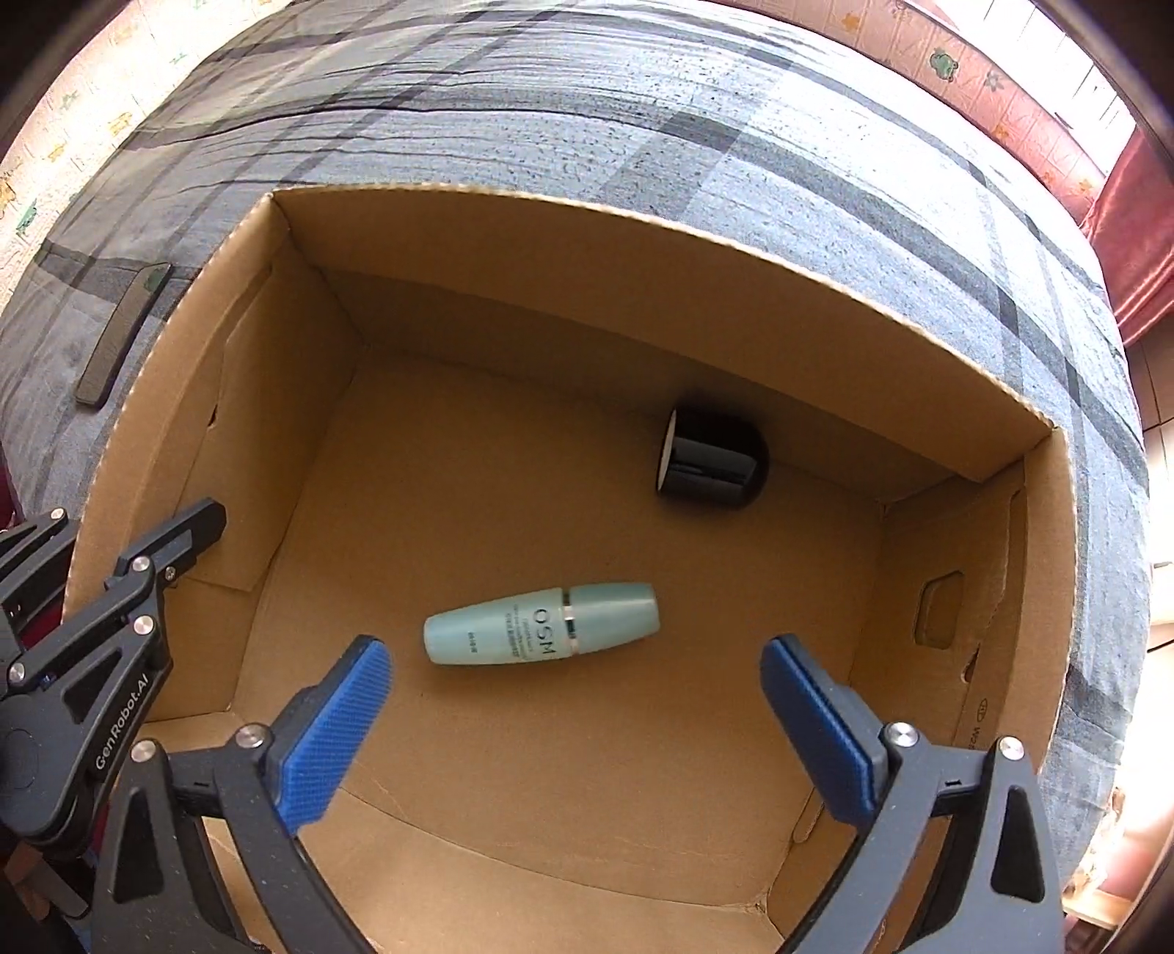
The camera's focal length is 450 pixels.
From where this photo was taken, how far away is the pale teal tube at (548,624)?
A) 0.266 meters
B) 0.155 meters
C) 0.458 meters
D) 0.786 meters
B

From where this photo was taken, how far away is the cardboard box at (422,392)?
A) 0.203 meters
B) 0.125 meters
A

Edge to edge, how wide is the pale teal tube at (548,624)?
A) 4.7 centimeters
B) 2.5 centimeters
B

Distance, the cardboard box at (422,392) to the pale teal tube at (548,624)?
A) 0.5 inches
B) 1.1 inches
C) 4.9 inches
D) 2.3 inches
C

